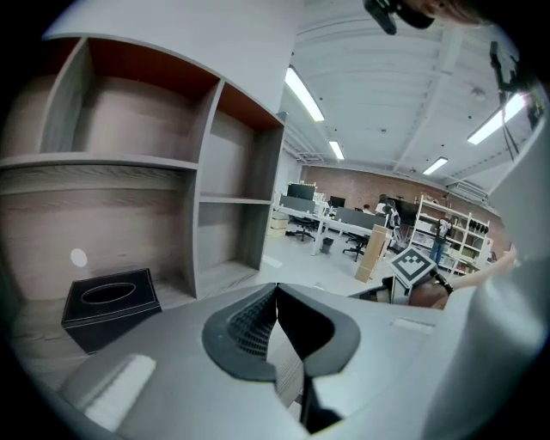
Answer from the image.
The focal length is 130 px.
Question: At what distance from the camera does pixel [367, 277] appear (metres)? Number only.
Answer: 1.63

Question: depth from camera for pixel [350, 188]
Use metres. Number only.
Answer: 4.10

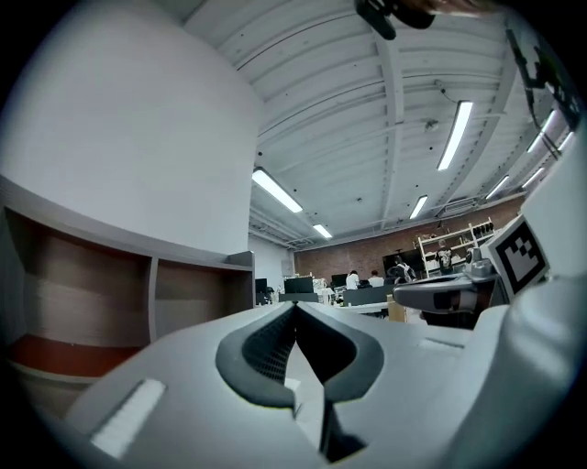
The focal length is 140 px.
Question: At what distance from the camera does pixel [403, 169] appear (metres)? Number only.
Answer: 1.97

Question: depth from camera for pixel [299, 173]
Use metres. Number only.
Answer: 2.16

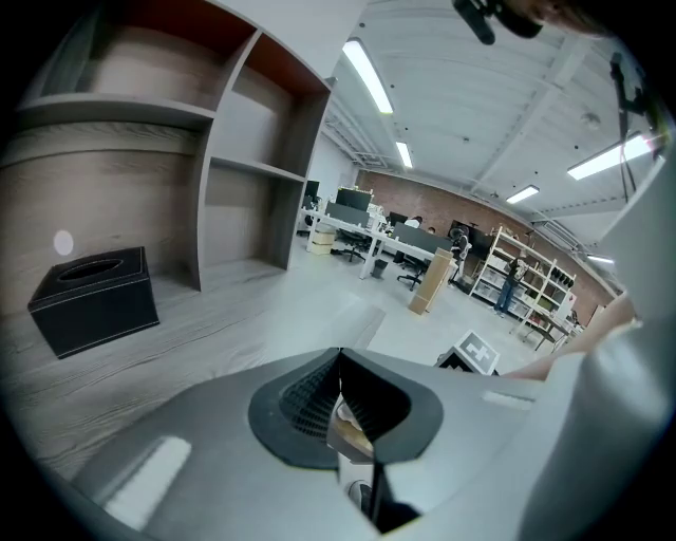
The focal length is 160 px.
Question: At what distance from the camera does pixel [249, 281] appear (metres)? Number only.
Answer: 0.38

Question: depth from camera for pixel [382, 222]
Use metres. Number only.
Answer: 2.45

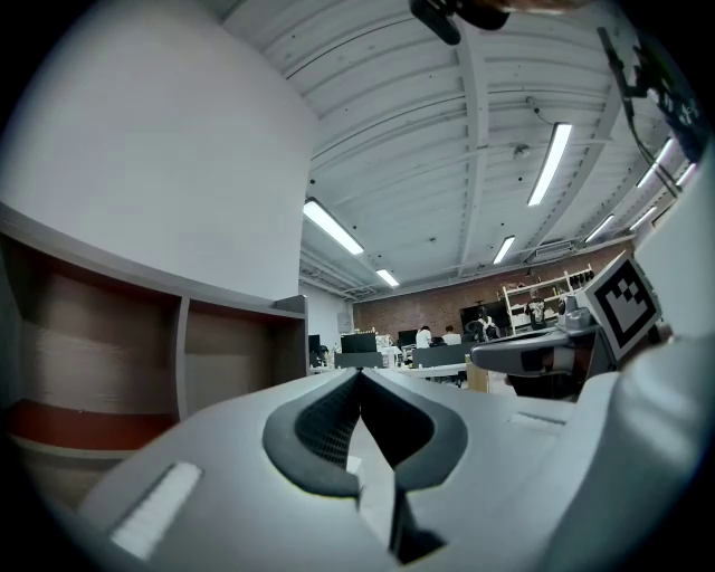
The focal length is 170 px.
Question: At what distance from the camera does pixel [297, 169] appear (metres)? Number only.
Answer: 0.68

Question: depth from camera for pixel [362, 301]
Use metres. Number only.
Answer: 4.92

